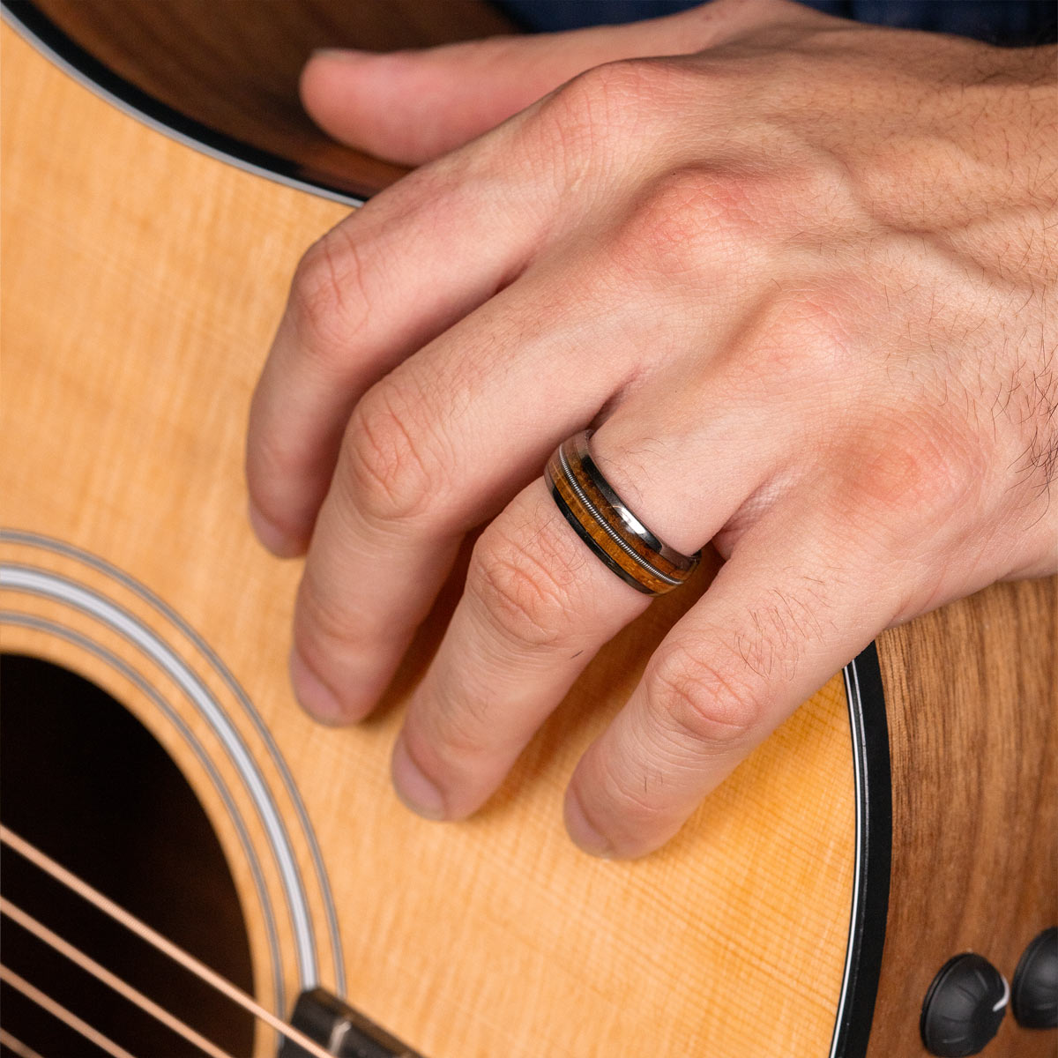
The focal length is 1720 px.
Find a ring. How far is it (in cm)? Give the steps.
Position in the image: (612, 523)
Edges: (552, 457), (671, 588)
Size in pixels = sqrt((671 - 552)^2 + (588 - 457)^2) = 177 px
Physical size: about 2.1 cm
Distance = focal length * physical size / size in pixels = 1720 * 2.1 / 177 = 20.4 cm
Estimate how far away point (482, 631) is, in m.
0.214
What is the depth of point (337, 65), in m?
0.274
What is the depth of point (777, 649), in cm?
20.0
